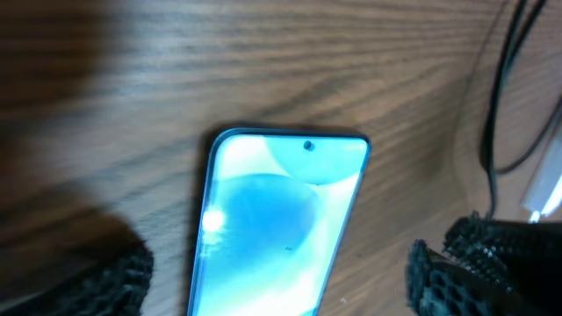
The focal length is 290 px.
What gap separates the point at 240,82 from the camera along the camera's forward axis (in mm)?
94

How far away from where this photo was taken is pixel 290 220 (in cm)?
12.0

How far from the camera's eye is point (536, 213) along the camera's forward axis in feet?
1.37

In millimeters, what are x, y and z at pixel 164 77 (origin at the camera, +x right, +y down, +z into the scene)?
(-33, -23, 81)

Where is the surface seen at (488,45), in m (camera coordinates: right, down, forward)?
(0.127, -0.069, 0.173)

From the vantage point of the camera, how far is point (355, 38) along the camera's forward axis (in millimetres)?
113

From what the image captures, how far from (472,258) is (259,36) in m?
0.15

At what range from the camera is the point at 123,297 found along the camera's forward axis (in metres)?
0.08

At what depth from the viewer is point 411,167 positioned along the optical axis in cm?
17.7

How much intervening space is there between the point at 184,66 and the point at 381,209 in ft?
0.47

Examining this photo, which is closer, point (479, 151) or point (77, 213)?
point (77, 213)

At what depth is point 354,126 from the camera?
0.13 m

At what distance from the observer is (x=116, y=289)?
7.9 cm

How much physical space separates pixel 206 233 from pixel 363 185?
0.296ft

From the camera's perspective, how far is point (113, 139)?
0.08 metres

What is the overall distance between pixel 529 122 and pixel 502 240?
19.6 cm

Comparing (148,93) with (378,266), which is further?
(378,266)

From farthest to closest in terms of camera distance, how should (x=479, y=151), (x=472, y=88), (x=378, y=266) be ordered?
(x=479, y=151), (x=378, y=266), (x=472, y=88)

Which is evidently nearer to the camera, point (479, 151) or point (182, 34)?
point (182, 34)

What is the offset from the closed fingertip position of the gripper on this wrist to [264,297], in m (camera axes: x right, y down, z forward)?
(-0.007, 0.031, 0.037)

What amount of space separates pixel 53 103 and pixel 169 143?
3.0 centimetres

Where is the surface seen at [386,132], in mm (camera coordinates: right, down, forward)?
(55, -14, 149)

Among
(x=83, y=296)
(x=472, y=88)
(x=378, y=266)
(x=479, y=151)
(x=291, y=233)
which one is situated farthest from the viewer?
(x=479, y=151)

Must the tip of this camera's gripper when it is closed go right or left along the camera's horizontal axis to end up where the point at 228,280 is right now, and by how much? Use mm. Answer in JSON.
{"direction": "left", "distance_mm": 21}

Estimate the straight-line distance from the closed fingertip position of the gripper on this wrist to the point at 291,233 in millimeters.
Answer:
29

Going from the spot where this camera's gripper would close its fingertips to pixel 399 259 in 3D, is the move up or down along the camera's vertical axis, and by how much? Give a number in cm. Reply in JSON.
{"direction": "down", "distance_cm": 4.6}

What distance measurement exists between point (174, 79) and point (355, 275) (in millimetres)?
171
